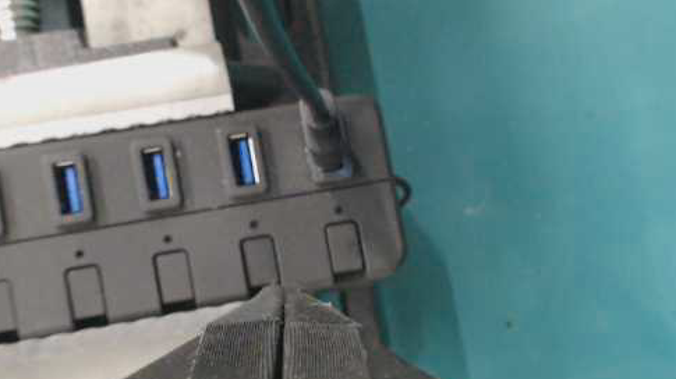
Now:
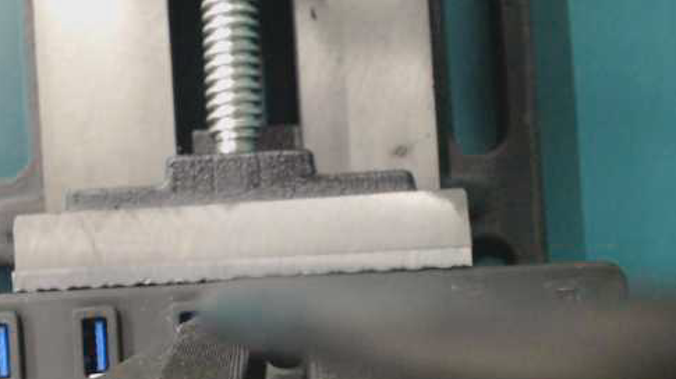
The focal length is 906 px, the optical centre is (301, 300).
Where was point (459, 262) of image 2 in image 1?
[221, 109]
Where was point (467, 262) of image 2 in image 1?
[229, 108]
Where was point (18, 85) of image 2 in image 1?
out of view
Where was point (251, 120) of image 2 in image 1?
[28, 11]
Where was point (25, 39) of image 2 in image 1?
out of view
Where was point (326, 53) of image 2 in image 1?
out of view
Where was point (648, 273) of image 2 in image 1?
[445, 140]
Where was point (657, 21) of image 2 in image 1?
out of view
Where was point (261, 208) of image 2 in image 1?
[33, 79]
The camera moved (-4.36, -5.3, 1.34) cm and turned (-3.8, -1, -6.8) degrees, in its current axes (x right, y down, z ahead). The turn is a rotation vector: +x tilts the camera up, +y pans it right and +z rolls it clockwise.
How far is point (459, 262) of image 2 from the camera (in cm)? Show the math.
Same point in image 1: (221, 109)
Lens distortion: small
With the camera's turn undone = (221, 109) rotated by (3.8, 1, 6.8) degrees = (263, 38)
Shift in y = 38 - 262 = -224 px
Pixels from centre = 38 - 300 = -262 px
Depth = (focal length * move down - pixels from centre * move ahead) / shift = (906 * (-5.3) - (-262) * 1.34) / (-224) = (-4801.8 - (-351.08)) / (-224) = -4450.72 / (-224) = 19.9 cm
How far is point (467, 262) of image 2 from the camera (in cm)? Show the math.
Same point in image 1: (229, 108)
Lens distortion: small
With the camera's turn undone = (229, 108) rotated by (3.8, 1, 6.8) degrees = (271, 38)
Shift in y = 38 - 262 = -224 px
Pixels from centre = 38 - 300 = -262 px
Depth = (focal length * move down - pixels from centre * move ahead) / shift = (906 * (-5.3) - (-262) * 1.34) / (-224) = (-4801.8 - (-351.08)) / (-224) = -4450.72 / (-224) = 19.9 cm
